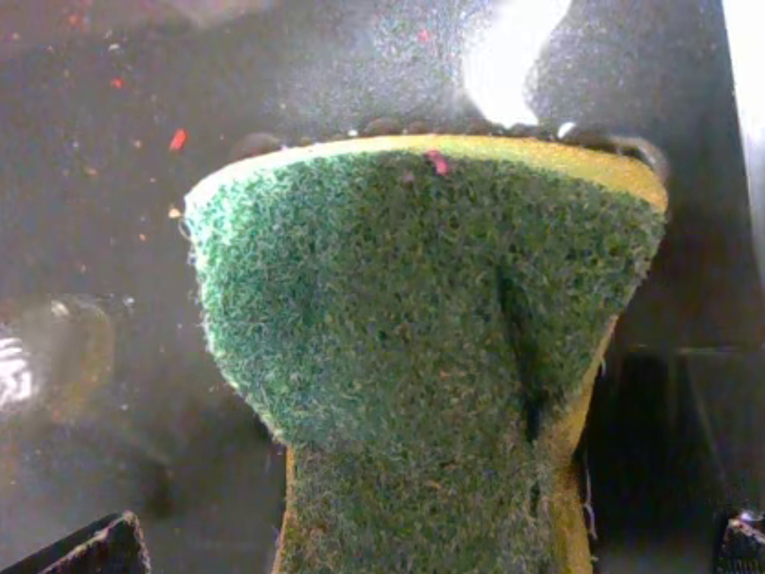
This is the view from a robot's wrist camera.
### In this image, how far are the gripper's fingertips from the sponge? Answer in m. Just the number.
0.045

